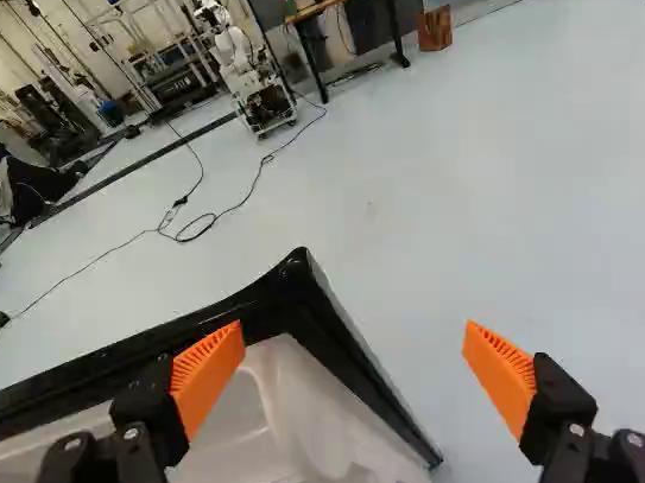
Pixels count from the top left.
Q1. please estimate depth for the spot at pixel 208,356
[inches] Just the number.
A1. 5.7

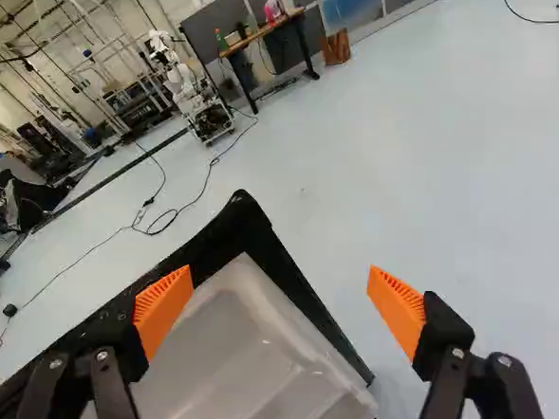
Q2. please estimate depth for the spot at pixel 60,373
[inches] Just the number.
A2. 3.5

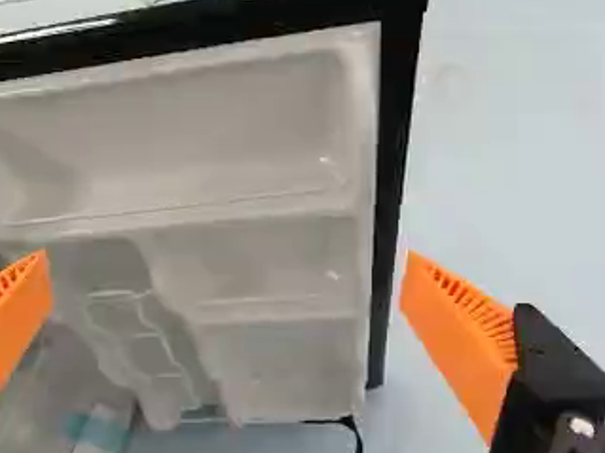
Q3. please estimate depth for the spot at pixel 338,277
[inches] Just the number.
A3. 21.8

